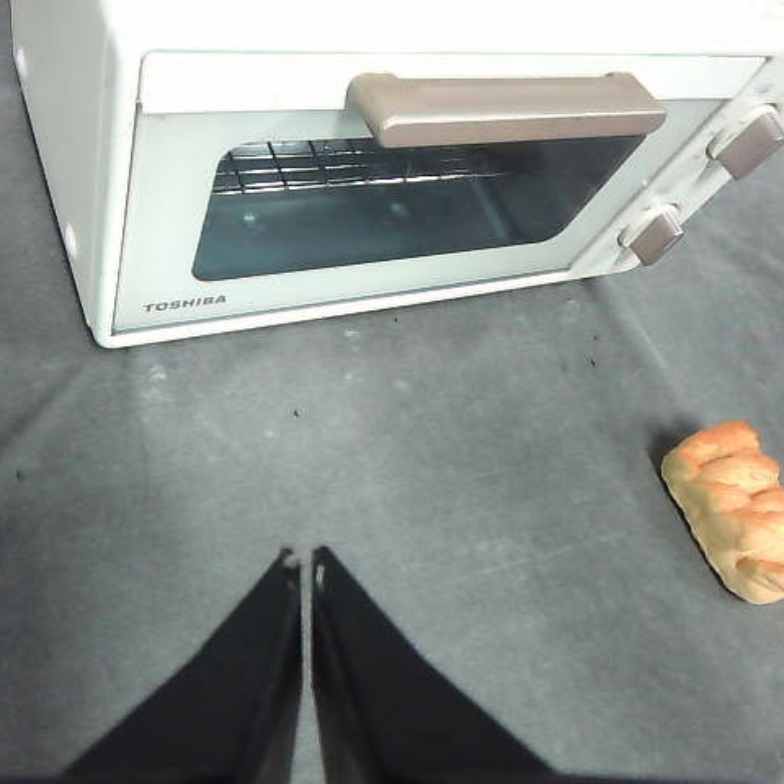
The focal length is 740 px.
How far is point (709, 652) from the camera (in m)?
0.411
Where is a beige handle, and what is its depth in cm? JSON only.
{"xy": [410, 113], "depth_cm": 25.9}
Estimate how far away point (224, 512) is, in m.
0.370
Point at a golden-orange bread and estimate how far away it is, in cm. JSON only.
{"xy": [717, 474], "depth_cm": 42.7}
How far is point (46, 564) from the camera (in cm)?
33.4
